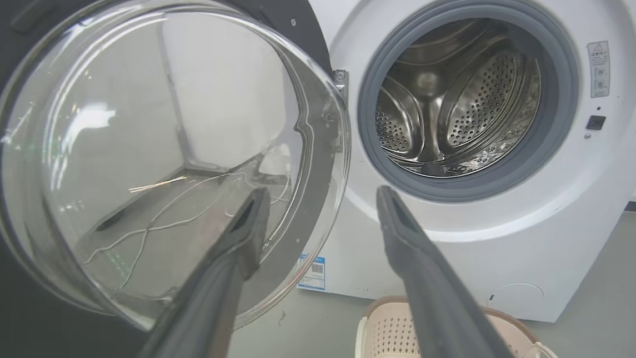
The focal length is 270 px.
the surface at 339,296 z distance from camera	70 cm
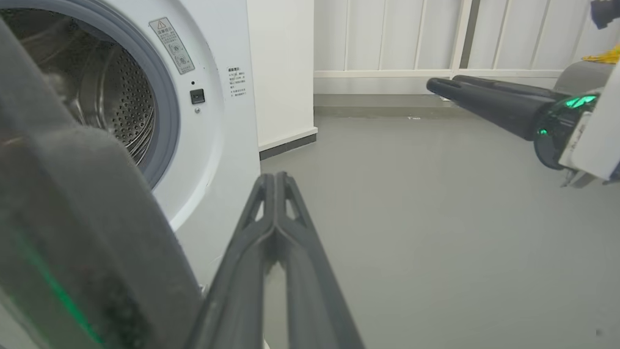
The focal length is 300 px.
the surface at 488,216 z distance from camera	97 cm
